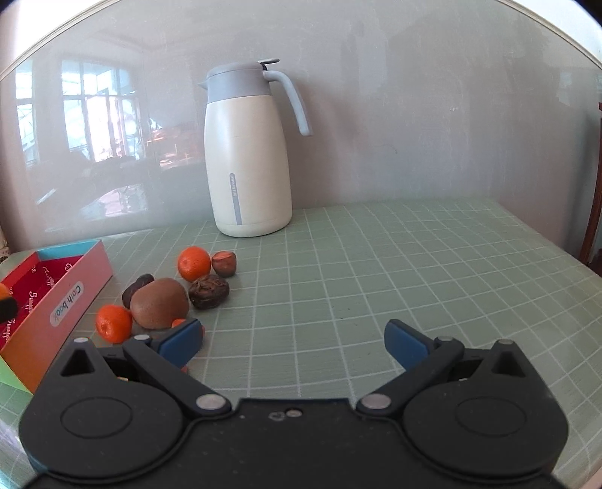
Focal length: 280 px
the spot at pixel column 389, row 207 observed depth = 47.5 centimeters
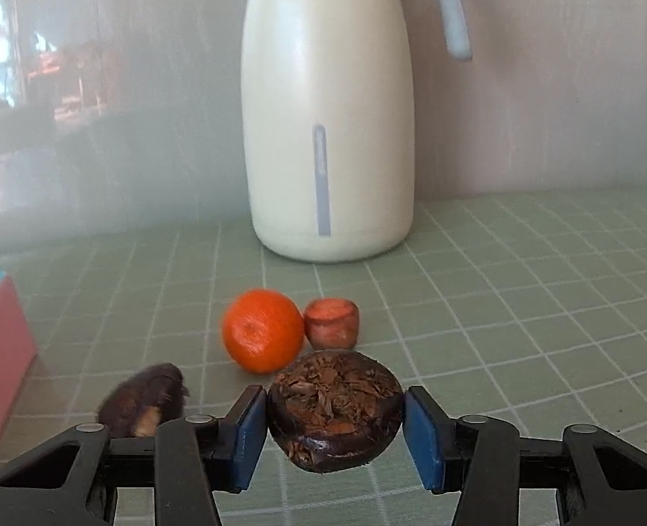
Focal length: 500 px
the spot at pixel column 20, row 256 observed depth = 39.7 centimeters
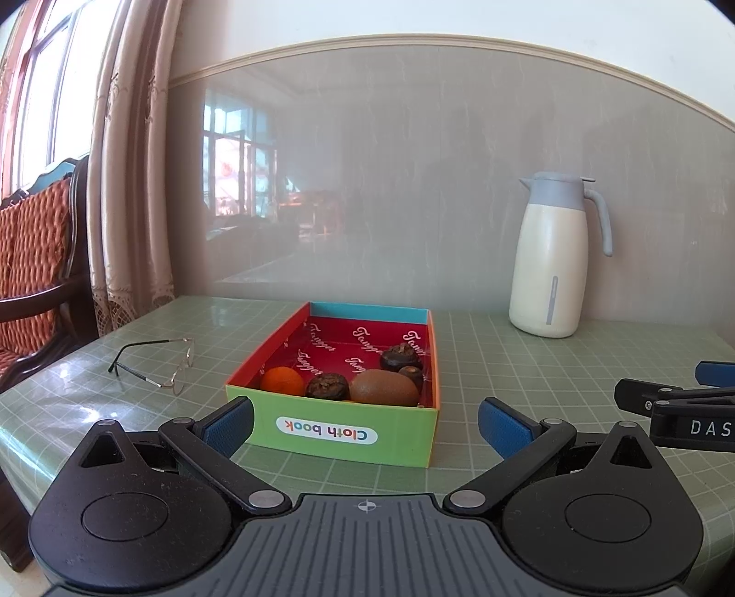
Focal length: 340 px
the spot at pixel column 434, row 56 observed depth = 49.2 centimeters
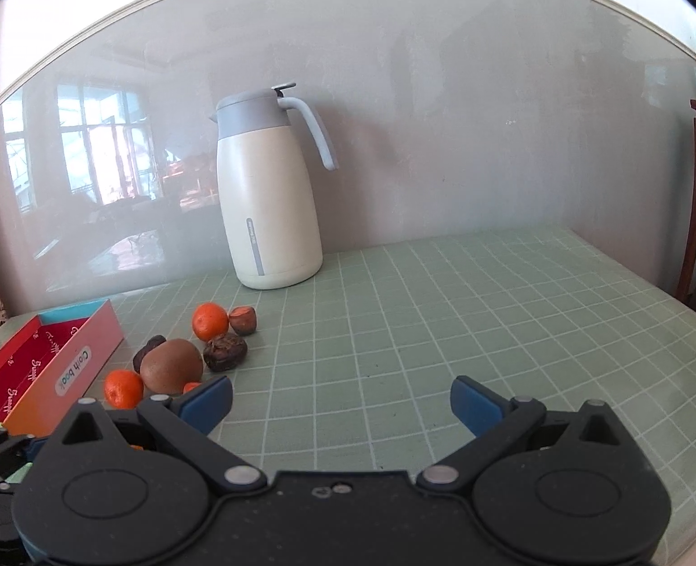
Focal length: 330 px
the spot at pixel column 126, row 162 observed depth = 46.5 centimeters
